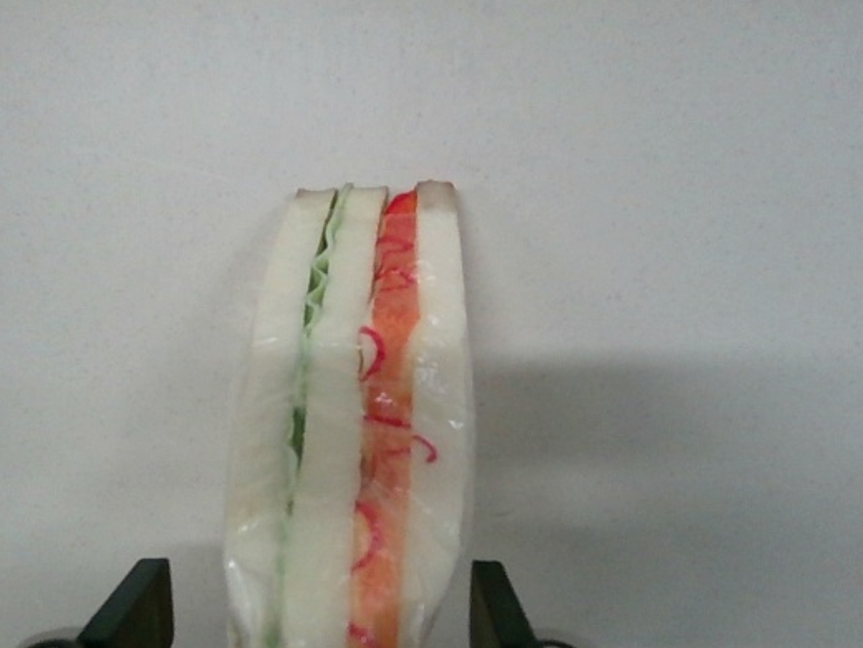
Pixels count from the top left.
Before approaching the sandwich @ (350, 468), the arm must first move 0.008 metres to the right and 0.039 metres up.
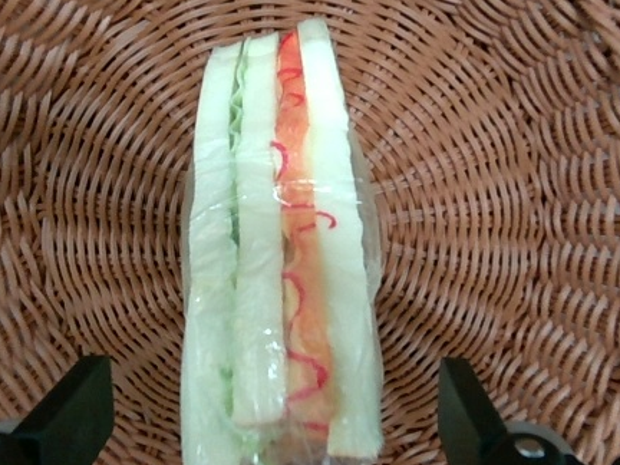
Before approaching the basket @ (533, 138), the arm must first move 0.101 metres to the right and 0.061 metres up.
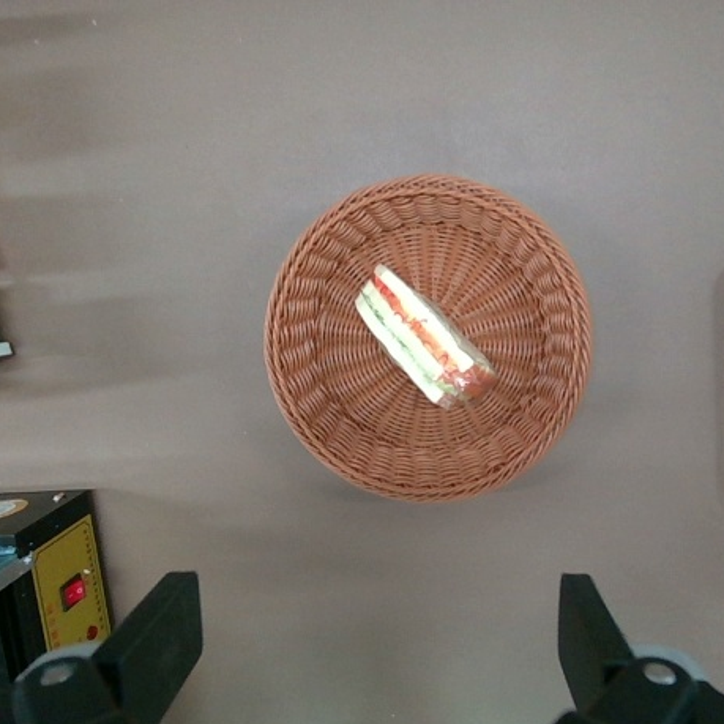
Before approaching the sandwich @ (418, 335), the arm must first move 0.005 metres to the right and 0.038 metres up.
